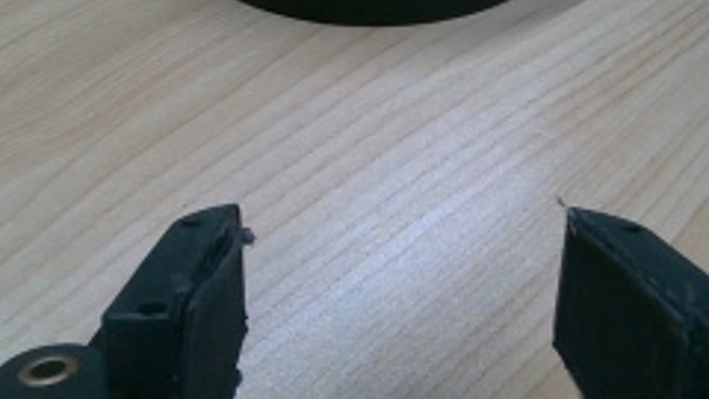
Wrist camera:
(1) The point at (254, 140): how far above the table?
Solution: 0.0 inches
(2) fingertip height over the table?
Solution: 1.1 inches
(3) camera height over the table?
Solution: 4.9 inches
